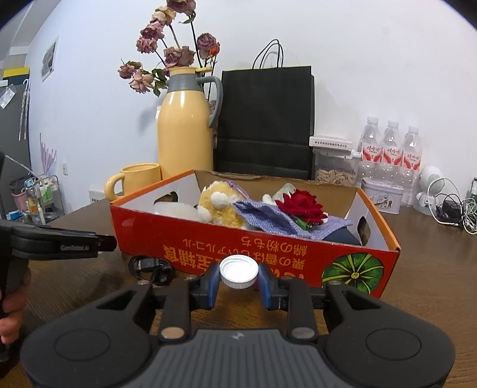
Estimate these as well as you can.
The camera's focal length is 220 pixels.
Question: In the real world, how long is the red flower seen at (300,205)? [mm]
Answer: 52 millimetres

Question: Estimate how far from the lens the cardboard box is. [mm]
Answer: 221 millimetres

